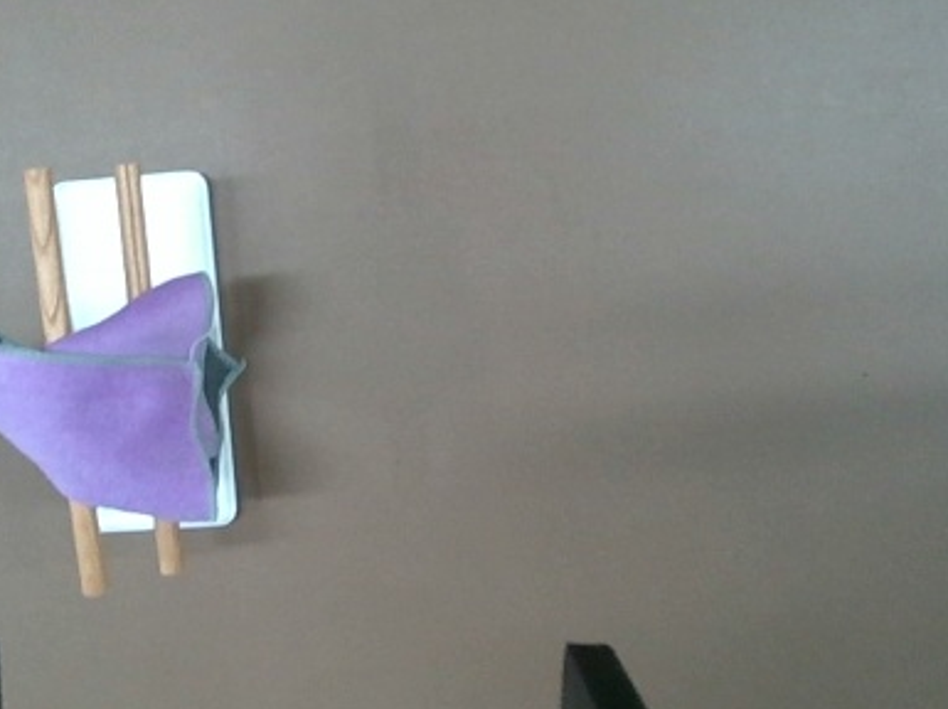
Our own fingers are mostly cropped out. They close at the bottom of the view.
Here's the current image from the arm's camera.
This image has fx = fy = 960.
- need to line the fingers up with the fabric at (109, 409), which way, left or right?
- left
